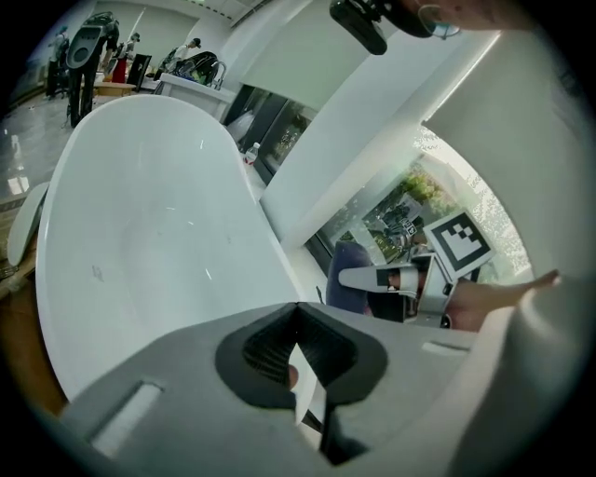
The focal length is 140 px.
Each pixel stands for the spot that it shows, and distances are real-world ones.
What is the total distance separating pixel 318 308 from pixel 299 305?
0.015m

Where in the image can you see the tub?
[140,214]

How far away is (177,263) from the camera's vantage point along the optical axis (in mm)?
554

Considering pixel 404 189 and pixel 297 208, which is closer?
pixel 297 208

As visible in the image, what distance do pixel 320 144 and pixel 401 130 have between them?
0.247m

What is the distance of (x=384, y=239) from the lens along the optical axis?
0.684 metres

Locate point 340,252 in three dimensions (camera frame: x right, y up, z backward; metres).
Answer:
(0.067, -0.024, -0.215)

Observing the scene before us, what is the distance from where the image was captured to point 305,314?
0.092 metres

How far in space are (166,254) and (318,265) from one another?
2.529 ft

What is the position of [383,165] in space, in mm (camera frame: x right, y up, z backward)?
(298, 253, -415)

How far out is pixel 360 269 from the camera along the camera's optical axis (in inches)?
6.69

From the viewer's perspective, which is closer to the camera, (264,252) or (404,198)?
(264,252)

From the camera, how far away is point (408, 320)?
0.121 meters

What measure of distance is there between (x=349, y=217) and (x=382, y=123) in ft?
1.862

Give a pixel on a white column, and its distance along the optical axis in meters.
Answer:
(372, 120), 0.262 meters

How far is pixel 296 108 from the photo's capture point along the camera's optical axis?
2.690ft

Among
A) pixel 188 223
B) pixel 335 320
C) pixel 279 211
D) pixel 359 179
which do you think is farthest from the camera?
pixel 188 223

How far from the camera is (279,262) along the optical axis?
0.429 metres

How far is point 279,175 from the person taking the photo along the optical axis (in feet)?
1.556
